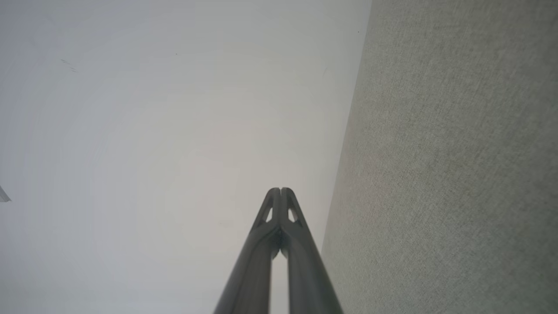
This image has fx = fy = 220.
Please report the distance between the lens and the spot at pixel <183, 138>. 0.547 m
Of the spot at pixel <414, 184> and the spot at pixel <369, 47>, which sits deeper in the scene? The spot at pixel <369, 47>
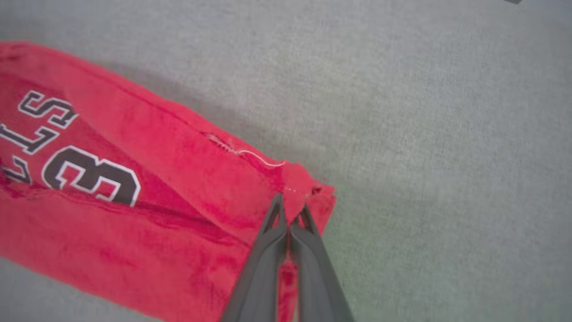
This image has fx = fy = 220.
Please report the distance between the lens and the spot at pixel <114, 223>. 0.155 m
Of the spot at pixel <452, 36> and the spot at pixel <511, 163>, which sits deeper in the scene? The spot at pixel <452, 36>
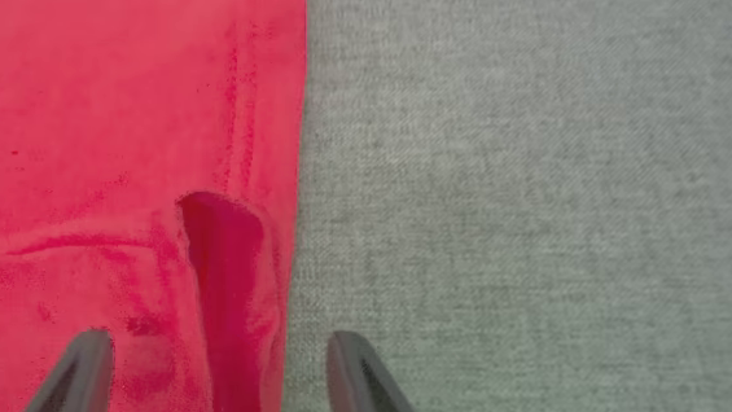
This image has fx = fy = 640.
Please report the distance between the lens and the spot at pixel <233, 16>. 0.169 m
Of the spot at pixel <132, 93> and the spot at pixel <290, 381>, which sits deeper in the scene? The spot at pixel <132, 93>
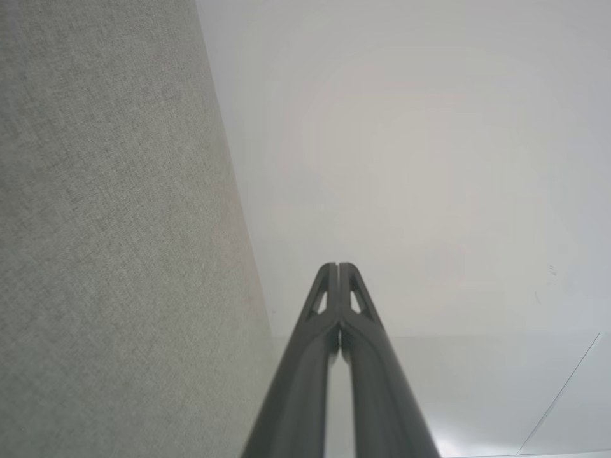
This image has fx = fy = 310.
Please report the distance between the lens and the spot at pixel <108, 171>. 0.187 m
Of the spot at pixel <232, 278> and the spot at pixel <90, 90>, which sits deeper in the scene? The spot at pixel <232, 278>
